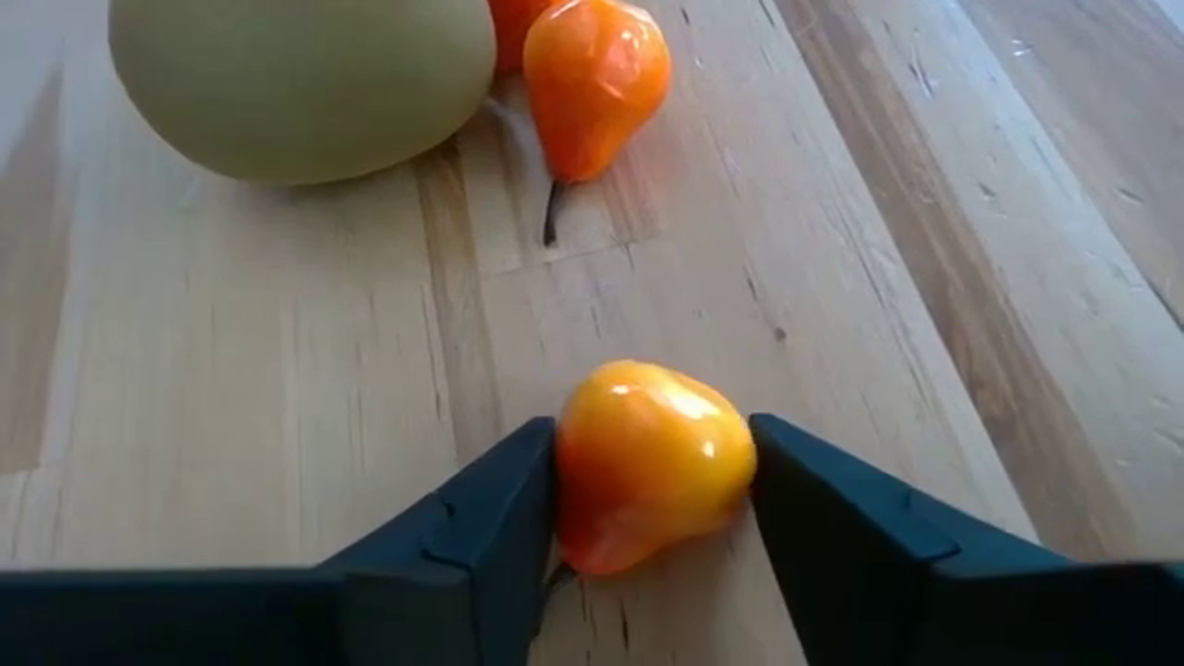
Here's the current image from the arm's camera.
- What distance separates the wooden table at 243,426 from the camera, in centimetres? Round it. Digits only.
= 12
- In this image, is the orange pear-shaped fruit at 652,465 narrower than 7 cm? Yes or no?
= Yes.
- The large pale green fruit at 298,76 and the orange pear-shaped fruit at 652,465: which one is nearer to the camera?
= orange pear-shaped fruit
